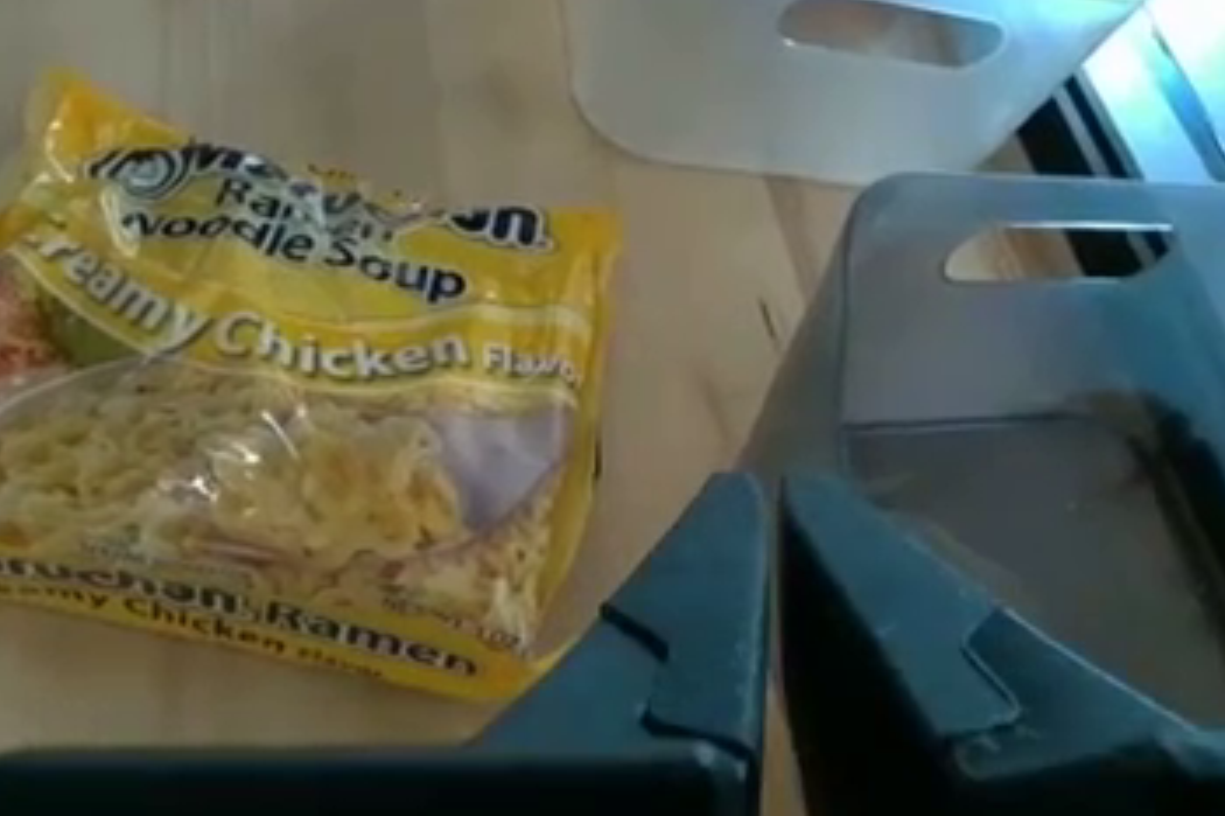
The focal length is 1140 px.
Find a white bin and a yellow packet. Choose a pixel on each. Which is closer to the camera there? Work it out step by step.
White bin: pixel (880, 85), depth ≈ 30.5 cm
Yellow packet: pixel (211, 418), depth ≈ 19.2 cm
Compare the depths: 19.2 < 30.5
Closer to the camera: yellow packet
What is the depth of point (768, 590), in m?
0.082
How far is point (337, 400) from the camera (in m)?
0.202
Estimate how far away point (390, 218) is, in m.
0.237
